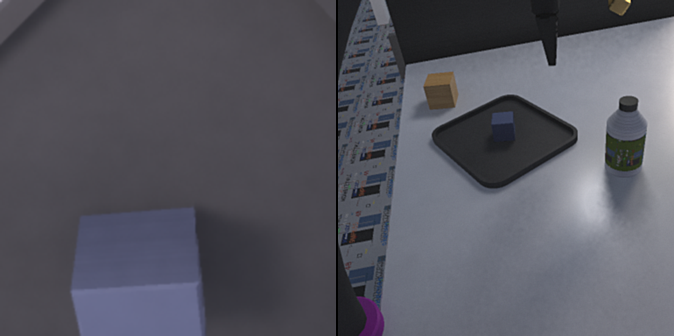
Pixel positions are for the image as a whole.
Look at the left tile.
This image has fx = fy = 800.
The z-distance from the camera to the tray at x=172, y=113 is 288 millimetres.
Given the spot at x=49, y=308 and the spot at x=169, y=332, the farther one from the lens is the spot at x=49, y=308.
Straight-line distance, the tray at x=172, y=113 to the cube at x=140, y=285: 62 millimetres.
The estimated distance from the spot at x=169, y=332 to the spot at x=285, y=86 is 95 millimetres.
